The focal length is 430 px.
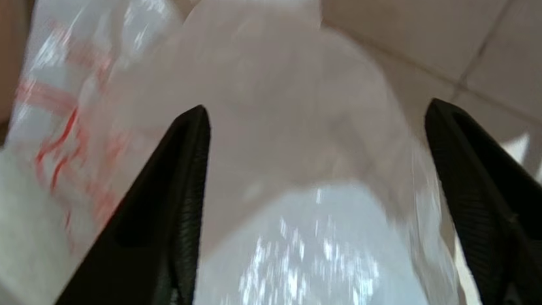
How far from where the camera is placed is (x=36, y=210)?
25.32 inches

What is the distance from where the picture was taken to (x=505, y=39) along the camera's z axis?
22.6 cm

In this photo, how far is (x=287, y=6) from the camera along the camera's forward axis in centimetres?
27.7

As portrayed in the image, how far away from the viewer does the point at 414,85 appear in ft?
0.865

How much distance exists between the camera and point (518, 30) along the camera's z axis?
0.221 meters

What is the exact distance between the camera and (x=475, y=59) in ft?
0.780

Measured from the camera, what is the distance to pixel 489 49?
0.232 metres

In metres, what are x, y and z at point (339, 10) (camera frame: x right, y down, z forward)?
(0.042, -0.089, 0.264)

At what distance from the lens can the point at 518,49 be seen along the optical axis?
0.738 feet

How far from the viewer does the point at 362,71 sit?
0.276 metres
